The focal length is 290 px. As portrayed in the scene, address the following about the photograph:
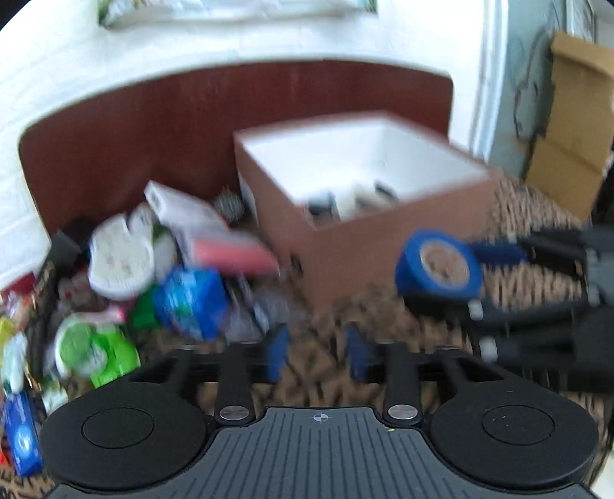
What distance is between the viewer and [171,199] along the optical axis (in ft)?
1.078

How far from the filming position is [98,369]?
0.574 feet

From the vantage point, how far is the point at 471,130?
2.436ft

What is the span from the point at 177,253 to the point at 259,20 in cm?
37.9

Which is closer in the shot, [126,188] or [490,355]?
[490,355]

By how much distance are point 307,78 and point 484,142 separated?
0.671 metres

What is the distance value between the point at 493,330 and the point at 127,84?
18.46 inches

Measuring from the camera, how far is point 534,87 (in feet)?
2.544

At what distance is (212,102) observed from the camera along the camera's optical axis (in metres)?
0.355

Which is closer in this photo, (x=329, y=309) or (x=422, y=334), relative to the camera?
(x=422, y=334)

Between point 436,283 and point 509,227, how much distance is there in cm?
41.0

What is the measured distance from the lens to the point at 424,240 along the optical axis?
0.179 m

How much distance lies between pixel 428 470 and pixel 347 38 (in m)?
0.587

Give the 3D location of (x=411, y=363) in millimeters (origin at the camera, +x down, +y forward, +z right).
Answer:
(33, 84, 29)

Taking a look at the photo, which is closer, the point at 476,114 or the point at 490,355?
the point at 490,355

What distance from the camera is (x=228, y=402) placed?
0.208 ft

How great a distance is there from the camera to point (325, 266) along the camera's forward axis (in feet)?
0.861

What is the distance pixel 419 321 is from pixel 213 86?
16.36 inches

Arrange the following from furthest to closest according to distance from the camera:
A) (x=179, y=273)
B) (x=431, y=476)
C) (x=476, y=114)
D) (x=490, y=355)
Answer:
(x=476, y=114) → (x=179, y=273) → (x=490, y=355) → (x=431, y=476)

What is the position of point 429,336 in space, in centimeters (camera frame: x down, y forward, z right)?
(7.9, 27.9, 11.6)

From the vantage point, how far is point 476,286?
0.160 metres

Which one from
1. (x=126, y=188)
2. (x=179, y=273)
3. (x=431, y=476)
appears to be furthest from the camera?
(x=126, y=188)

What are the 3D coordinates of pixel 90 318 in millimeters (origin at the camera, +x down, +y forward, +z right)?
(58, 215, -229)
